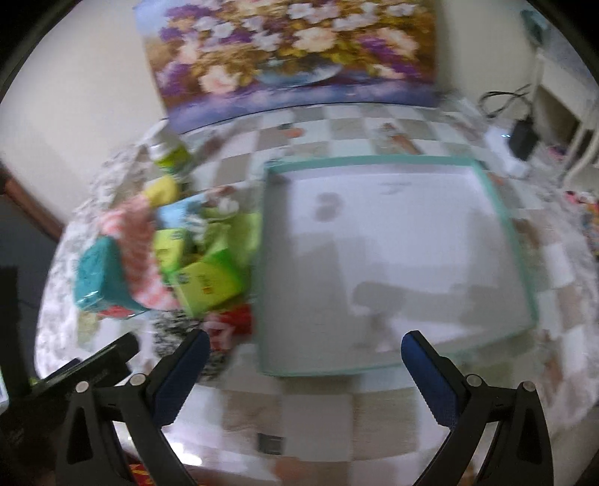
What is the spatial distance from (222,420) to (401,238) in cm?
26.7

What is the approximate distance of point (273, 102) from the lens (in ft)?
1.270

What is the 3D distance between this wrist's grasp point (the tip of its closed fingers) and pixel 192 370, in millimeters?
68

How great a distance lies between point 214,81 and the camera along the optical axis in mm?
338

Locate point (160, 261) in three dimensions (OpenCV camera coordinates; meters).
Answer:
(-0.160, -0.002, 0.221)

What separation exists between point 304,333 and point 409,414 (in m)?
0.129

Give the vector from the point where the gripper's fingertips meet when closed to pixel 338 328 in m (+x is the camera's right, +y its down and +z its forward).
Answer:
(0.032, 0.024, 0.077)

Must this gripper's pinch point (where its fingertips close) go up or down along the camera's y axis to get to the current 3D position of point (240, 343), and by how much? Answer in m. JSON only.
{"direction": "down", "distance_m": 0.045}

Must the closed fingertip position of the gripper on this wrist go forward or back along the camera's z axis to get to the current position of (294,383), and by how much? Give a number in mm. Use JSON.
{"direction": "forward", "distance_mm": 61}

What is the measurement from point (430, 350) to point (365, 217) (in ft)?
0.631

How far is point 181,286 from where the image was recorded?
0.649 feet

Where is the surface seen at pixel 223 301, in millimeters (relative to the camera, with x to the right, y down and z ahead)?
(-79, 38, 216)

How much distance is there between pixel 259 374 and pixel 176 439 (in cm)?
13.5

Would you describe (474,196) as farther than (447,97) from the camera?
No

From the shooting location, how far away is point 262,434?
16.8cm

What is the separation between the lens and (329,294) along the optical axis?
0.221 m

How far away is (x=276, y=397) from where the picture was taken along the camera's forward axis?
0.186 metres

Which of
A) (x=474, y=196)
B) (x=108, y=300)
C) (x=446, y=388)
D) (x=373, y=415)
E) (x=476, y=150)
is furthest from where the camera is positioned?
(x=476, y=150)

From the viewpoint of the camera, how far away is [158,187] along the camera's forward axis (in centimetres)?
30.2

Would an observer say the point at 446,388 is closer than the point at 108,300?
Yes

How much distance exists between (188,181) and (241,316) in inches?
10.66

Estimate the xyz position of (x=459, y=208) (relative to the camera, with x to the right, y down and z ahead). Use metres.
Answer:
(0.200, -0.071, 0.239)

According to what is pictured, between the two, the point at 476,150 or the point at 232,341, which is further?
the point at 476,150

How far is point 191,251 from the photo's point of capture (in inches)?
9.46

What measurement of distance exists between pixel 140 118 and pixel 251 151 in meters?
0.465

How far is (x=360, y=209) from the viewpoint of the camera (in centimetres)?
25.7

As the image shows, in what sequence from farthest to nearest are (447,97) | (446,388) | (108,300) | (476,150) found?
(447,97), (476,150), (108,300), (446,388)
